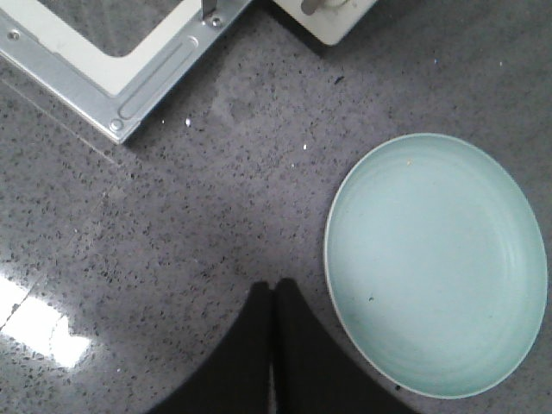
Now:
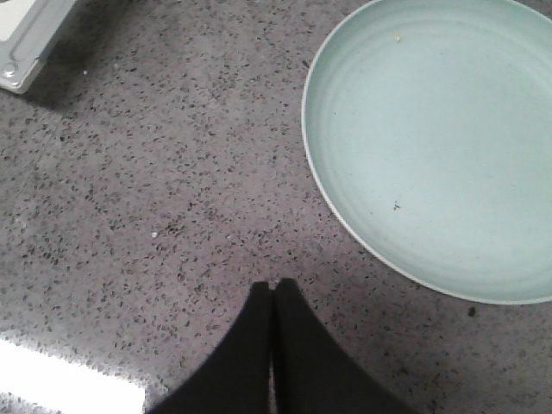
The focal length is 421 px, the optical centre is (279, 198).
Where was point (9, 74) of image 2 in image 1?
[115, 129]
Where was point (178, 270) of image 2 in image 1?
[203, 309]
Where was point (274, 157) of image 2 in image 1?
[294, 235]
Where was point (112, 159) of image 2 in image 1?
[170, 205]
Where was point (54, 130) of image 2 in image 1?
[127, 167]
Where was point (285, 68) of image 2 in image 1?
[319, 161]
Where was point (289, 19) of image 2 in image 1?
[332, 119]
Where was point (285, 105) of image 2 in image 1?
[312, 193]
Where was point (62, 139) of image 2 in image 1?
[132, 176]
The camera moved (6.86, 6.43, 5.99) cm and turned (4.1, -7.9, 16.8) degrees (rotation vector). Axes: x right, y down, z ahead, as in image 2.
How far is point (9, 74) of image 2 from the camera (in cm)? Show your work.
Match in image 1: (115, 129)
Lens distortion: small
With the camera's turn undone = (115, 129) rotated by (-4.1, 7.9, -16.8) degrees = (171, 201)
Disparity in x = 171 − 9 = 162 px
Pixels from centre = 171 − 279 = -108 px
Depth = (focal length × move right − pixels from centre × move ahead) ÷ disparity = (421 × 6.86 − (-108) × 5.99) ÷ 162 = (2888.06 − (-646.92)) ÷ 162 = 3534.98 ÷ 162 = 21.8 cm
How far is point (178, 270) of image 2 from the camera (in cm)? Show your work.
Match in image 1: (203, 309)
Lens distortion: small
With the camera's turn undone = (203, 309) rotated by (-4.1, 7.9, -16.8) degrees = (300, 349)
Disparity in x = 300 − 178 = 122 px
Pixels from centre = 300 − 279 = 21 px
Depth = (focal length × move right − pixels from centre × move ahead) ÷ disparity = (421 × 6.86 − 21 × 5.99) ÷ 122 = (2888.06 − 125.79) ÷ 122 = 2762.27 ÷ 122 = 22.6 cm
